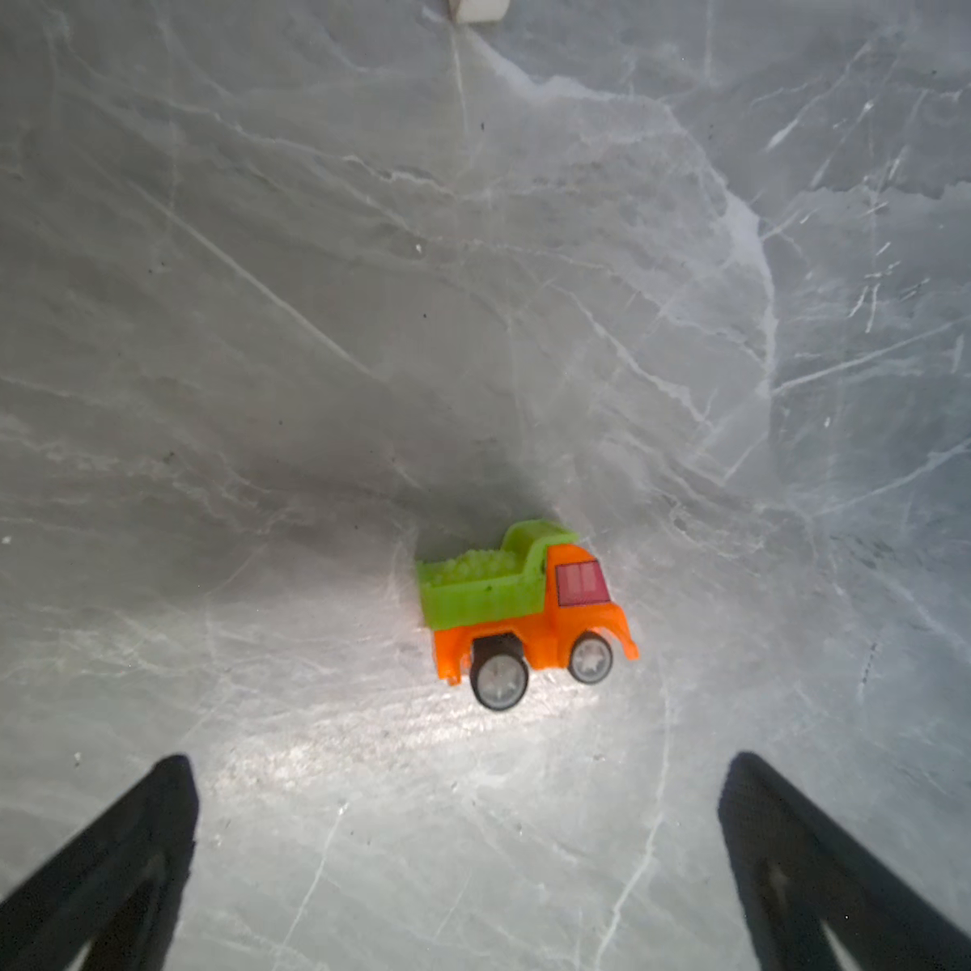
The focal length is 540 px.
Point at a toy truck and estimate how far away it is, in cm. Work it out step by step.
Location: (518, 604)
Opposite edges: (435, 647), (606, 584)
Span in the image = sqrt((606 - 435)^2 + (647 - 584)^2) = 182 px
True span ≈ 4.2 cm
Depth = focal length * true span / span in the image = 540 * 4.2 / 182 = 12.5 cm
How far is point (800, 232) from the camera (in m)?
0.15
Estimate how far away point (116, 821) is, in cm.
7.7
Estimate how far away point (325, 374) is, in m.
0.13
